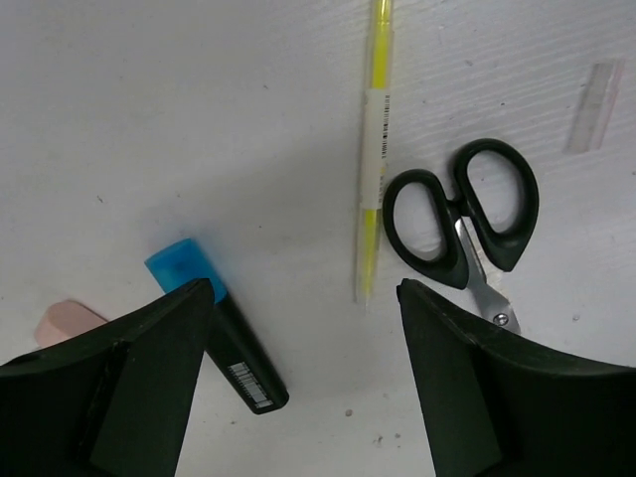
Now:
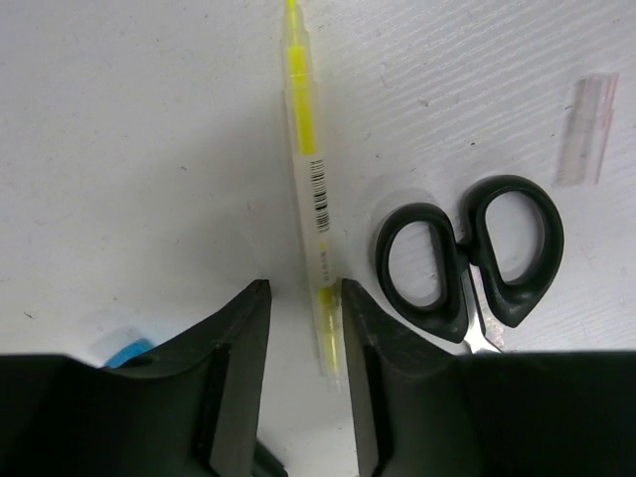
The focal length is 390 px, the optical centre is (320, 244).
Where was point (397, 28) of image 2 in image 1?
out of view
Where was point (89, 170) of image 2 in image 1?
[191, 76]
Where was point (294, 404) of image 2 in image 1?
[311, 325]
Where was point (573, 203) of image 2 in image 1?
[577, 169]
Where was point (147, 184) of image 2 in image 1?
[235, 95]
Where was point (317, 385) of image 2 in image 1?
[335, 307]
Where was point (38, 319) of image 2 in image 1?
[110, 204]
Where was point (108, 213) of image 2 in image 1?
[197, 115]
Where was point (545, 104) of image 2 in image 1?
[565, 79]
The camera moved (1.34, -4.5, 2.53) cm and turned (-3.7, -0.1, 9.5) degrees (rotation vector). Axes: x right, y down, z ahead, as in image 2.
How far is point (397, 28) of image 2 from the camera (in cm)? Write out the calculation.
Same point in image 1: out of view, so can't triangulate
Depth by eye ≈ 11.0 cm
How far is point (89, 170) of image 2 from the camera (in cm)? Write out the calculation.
Same point in image 1: (191, 76)
Lens distortion: small
With the camera's turn undone = (191, 76) rotated by (3.7, 0.1, -9.5) degrees = (159, 70)
Parallax in y = 70 − 170 = -100 px
Pixels from centre = 70 − 244 = -174 px
Depth = (focal length × move down − pixels from centre × move ahead) ÷ parallax = (390 × (-4.5) − (-174) × 2.53) ÷ (-100) = (-1755 − (-440.22)) ÷ (-100) = -1314.78 ÷ (-100) = 13.1 cm
